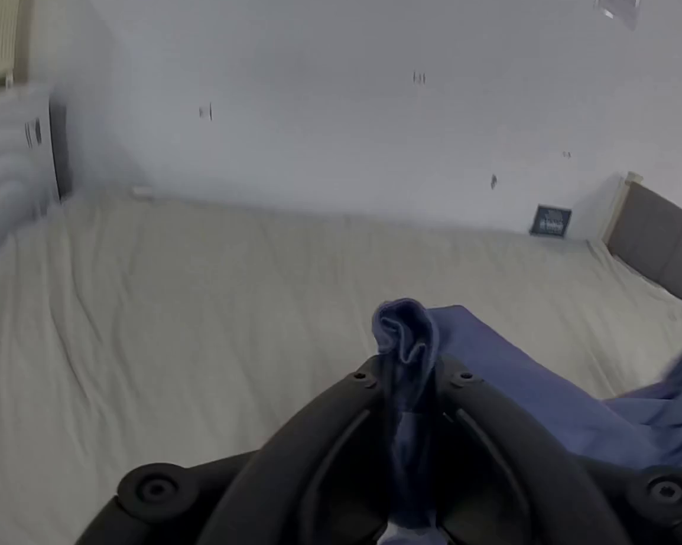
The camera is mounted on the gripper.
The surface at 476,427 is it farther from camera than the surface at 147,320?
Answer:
no
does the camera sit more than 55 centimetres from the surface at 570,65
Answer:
yes
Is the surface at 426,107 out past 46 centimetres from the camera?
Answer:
yes
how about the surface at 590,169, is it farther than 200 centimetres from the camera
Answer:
no
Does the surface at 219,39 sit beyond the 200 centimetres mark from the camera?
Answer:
no
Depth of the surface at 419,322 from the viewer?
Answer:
about 11.9 centimetres
